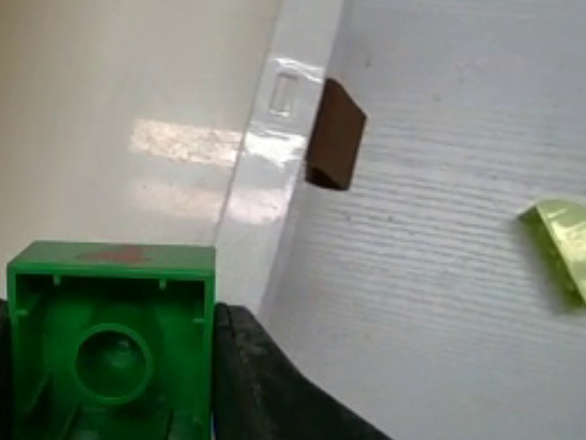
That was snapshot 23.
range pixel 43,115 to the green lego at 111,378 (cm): 13.9
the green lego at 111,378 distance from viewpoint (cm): 13.7
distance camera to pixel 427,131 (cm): 42.1
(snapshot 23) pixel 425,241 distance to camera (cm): 41.4
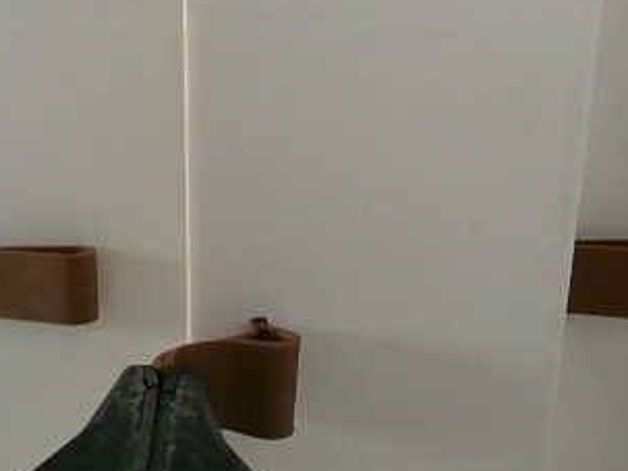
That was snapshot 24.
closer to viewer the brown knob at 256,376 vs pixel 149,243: brown knob at 256,376
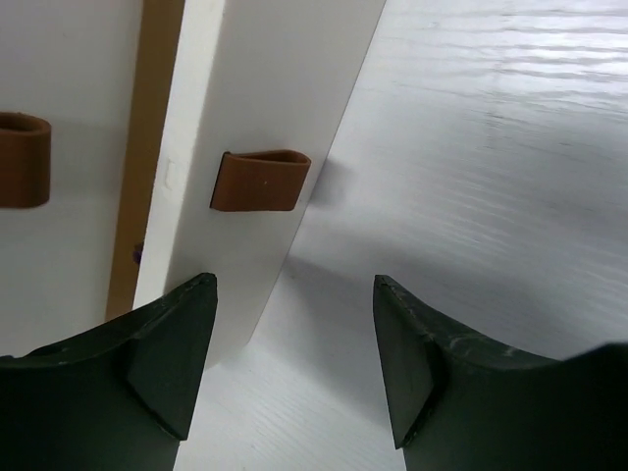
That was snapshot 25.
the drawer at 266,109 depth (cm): 12.3
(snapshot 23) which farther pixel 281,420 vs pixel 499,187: pixel 499,187
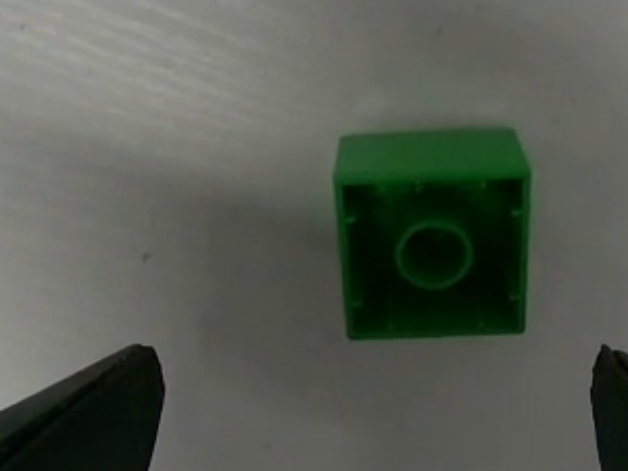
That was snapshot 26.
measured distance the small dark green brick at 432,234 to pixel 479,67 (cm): 3.1
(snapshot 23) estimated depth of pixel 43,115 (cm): 25.6
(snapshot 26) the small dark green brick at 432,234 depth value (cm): 13.9
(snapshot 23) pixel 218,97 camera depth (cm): 25.4
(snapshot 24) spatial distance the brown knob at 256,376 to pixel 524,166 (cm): 7.3
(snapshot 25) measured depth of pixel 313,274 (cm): 18.9
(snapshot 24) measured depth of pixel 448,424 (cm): 19.8
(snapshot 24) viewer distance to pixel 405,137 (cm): 18.4
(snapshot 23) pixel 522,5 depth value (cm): 42.8
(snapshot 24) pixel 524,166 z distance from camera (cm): 18.4
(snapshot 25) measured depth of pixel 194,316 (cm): 12.3
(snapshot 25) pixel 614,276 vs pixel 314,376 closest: pixel 614,276
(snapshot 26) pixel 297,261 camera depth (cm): 16.5
